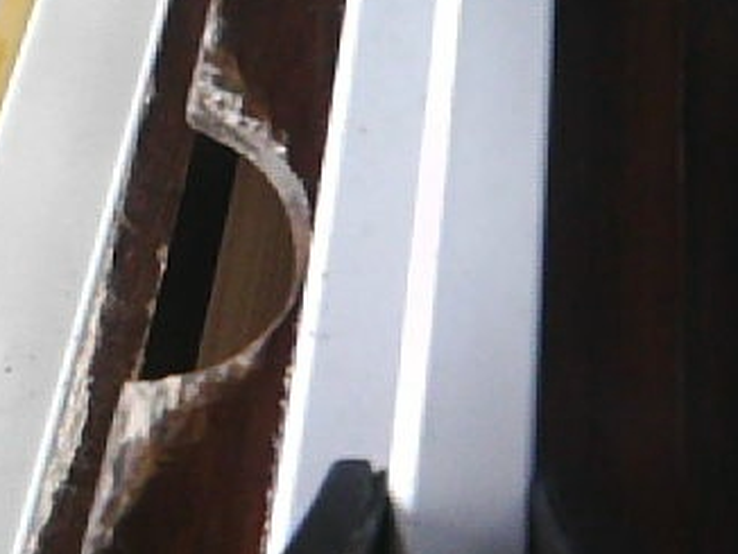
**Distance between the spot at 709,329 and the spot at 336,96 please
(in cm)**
14.6 centimeters.

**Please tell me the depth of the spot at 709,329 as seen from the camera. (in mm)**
262 millimeters.

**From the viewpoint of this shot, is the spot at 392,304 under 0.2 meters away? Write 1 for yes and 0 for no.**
1

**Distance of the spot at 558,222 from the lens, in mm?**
166 millimeters.

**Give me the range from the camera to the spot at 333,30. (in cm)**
17.1 centimeters.

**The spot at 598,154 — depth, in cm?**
17.4 centimeters.

